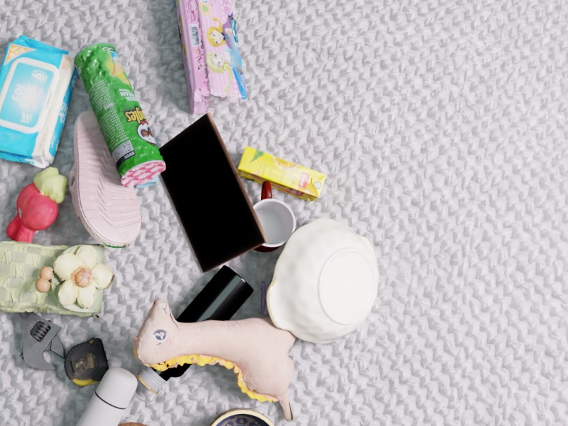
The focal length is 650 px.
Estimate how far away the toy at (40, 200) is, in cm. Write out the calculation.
Edges: (52, 167), (23, 242)
Real size across the line of sight ≈ 12.4 cm
Size in pixels = √((52 − 23)² + (242 − 167)²) = 80 px
Depth = focal length × real size / size in pixels = 650 × 12.4 / 80 = 100.8 cm
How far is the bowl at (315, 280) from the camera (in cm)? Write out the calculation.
Edges: (322, 218), (322, 343)
Real size across the line of sight ≈ 18.5 cm
Size in pixels = 343 − 218 = 125 px
Depth = focal length × real size / size in pixels = 650 × 18.5 / 125 = 96.2 cm
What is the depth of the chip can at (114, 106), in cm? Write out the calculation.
Edges: (90, 45), (147, 186)
Real size across the line of sight ≈ 23.1 cm
Size in pixels = √((147 − 90)² + (186 − 45)²) = 152 px
Depth = focal length × real size / size in pixels = 650 × 23.1 / 152 = 98.8 cm
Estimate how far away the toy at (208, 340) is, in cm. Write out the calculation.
Edges: (144, 318), (292, 375)
Real size across the line of sight ≈ 22.5 cm
Size in pixels = √((292 − 144)² + (375 − 318)²) = 159 px
Depth = focal length × real size / size in pixels = 650 × 22.5 / 159 = 92.0 cm
